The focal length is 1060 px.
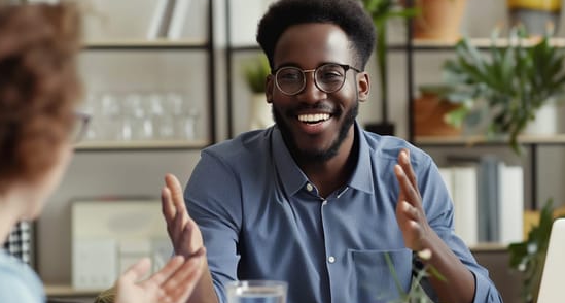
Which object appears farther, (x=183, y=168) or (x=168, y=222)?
(x=183, y=168)

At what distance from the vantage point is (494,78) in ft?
13.3

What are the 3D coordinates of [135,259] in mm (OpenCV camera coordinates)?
(-571, 417, 4123)

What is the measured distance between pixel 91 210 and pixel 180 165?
44cm

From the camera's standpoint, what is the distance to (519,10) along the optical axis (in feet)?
14.1

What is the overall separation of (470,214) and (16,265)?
3.29 metres

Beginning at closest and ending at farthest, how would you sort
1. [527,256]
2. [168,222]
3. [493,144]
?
[168,222], [527,256], [493,144]

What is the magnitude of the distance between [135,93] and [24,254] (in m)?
0.95

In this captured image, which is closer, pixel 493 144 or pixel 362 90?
pixel 362 90

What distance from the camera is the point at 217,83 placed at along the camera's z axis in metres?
4.39

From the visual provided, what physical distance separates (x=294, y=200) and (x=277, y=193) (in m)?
0.04

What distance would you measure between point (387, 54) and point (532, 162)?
31.0 inches

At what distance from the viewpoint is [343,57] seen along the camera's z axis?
6.87 feet

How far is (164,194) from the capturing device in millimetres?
1533

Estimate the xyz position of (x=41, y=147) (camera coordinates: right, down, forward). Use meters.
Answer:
(-0.22, 0.00, 0.99)

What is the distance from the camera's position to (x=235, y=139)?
219 centimetres

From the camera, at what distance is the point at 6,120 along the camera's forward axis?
37.9 inches

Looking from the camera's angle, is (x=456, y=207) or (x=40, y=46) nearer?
(x=40, y=46)

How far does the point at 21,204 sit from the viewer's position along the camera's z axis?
1.02m

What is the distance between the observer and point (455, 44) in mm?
4146

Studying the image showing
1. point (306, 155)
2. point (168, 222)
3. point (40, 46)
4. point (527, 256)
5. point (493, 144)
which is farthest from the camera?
point (493, 144)

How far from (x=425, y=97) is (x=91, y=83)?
53.4 inches

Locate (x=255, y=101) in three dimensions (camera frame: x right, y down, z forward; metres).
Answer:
(-0.10, -0.19, 4.07)
